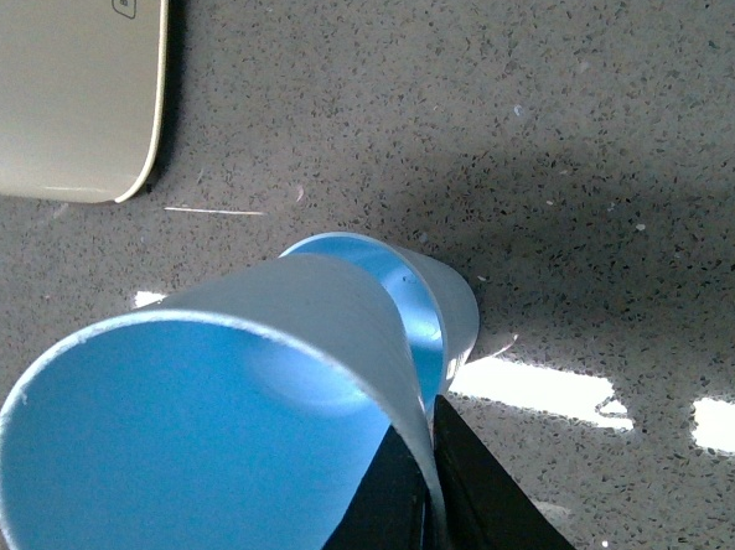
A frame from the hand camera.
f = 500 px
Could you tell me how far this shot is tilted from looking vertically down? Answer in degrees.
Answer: Roughly 27°
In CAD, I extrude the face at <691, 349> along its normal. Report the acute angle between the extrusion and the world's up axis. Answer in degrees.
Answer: Roughly 0°
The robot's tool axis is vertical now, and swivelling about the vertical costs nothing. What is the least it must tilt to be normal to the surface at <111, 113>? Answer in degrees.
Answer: Roughly 86°
